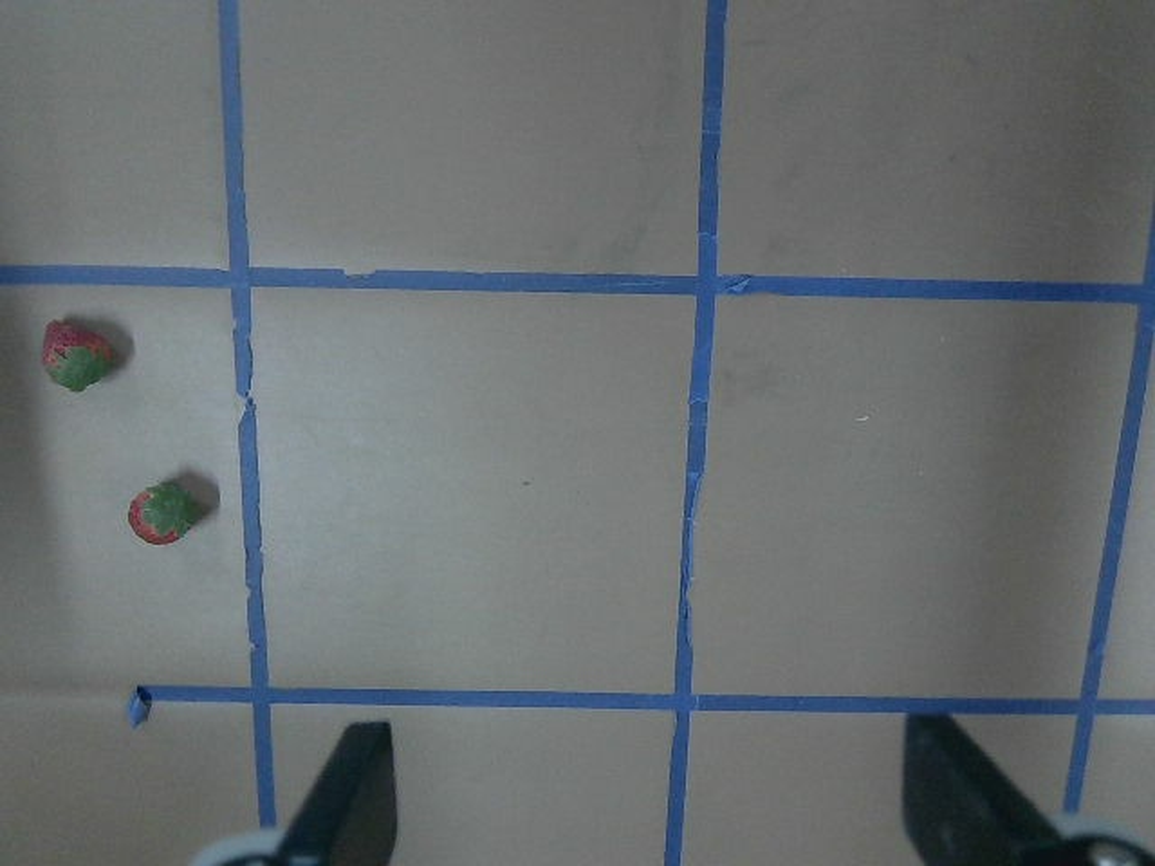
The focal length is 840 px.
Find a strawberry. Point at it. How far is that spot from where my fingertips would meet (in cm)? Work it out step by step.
Where the fingertips would meet: pixel (643, 738), depth ≈ 16.0 cm
Strawberry: pixel (78, 356), depth ≈ 42.0 cm
Ahead = object depth - fingertip depth = 42.0 - 16.0 = 26.0 cm
Right of the fingertips ≈ -26.4 cm
Down from the fingertips ≈ -9.8 cm
Total distance = sqrt(ahead^2 + right^2 + down^2) = sqrt(26.0^2 + (-26.4)^2 + (-9.8)^2) = 38.3 cm
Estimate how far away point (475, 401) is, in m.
0.452
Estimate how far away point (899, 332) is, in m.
0.447
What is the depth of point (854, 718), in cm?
48.9
